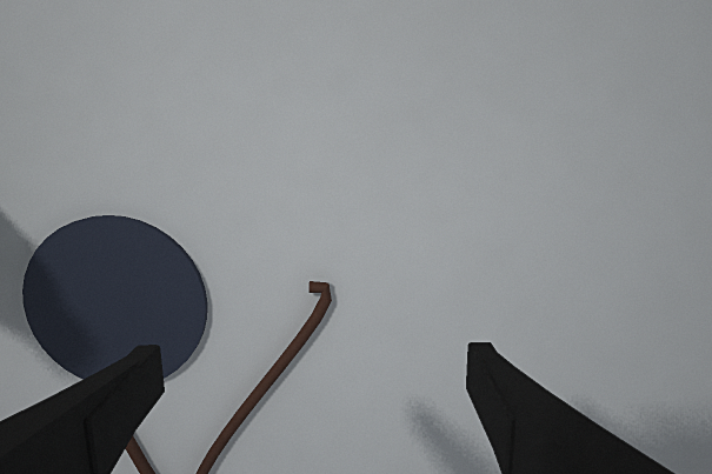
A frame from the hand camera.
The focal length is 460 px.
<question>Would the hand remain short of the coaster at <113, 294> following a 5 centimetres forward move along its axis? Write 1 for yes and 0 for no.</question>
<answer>1</answer>
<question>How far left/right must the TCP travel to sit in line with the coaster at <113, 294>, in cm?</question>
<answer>11.3 centimetres to the left</answer>
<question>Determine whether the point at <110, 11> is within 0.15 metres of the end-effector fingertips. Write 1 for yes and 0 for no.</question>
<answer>0</answer>
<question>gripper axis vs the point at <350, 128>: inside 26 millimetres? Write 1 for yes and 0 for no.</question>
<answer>0</answer>
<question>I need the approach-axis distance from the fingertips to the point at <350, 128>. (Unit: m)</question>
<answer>0.124 metres</answer>
